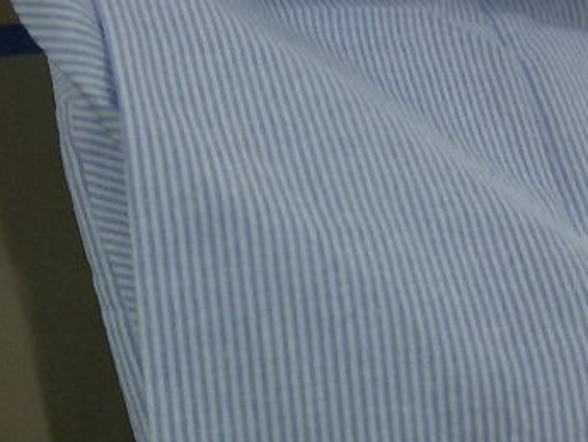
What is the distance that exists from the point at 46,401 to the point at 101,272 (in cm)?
3.4

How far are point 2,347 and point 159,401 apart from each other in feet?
0.164

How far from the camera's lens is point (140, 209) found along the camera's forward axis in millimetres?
169

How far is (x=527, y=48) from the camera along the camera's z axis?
0.244 meters

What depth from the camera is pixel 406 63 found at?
22.9 centimetres

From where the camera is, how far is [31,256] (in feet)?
0.639

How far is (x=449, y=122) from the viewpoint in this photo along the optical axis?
0.225 m

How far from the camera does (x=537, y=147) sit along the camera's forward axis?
9.08 inches

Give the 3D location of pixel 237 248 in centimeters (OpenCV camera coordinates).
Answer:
(-1.2, 0.6, 16.8)

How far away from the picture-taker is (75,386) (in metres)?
0.185

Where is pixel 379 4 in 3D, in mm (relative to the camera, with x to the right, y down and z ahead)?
(23, -60, 233)

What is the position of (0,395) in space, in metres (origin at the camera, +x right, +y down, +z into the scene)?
(-0.070, 0.041, 0.180)

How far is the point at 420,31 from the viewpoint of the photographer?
235mm

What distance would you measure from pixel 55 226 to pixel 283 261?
6.6 centimetres

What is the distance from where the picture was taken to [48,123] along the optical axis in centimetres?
20.4
